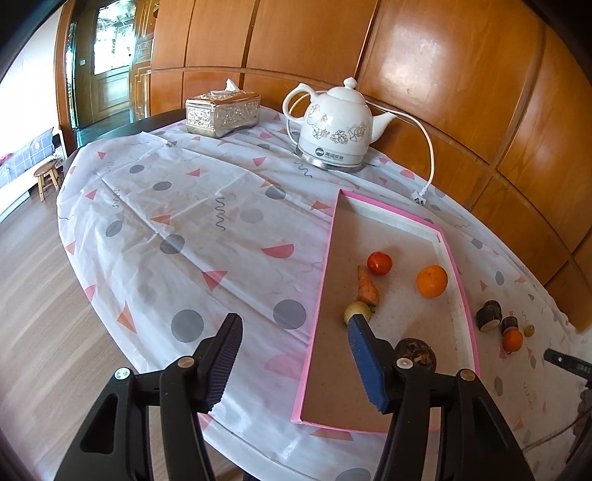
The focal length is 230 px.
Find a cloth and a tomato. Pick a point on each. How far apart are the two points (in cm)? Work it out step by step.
Cloth: at (181, 229), depth ≈ 24.6 cm
Tomato: at (379, 262), depth ≈ 24.1 cm
Offset across the image ≈ 23.1 cm
Depth offset = 24.6 - 24.1 = 0.5 cm
Distance = sqrt(offset across the image^2 + depth offset^2) = sqrt(23.1^2 + 0.5^2) = 23.1 cm
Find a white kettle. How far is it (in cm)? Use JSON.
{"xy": [337, 131], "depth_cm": 36.6}
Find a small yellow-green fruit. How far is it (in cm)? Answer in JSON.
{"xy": [356, 308], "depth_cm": 19.3}
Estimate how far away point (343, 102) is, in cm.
34.5
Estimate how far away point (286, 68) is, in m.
0.47
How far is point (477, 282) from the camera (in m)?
0.30
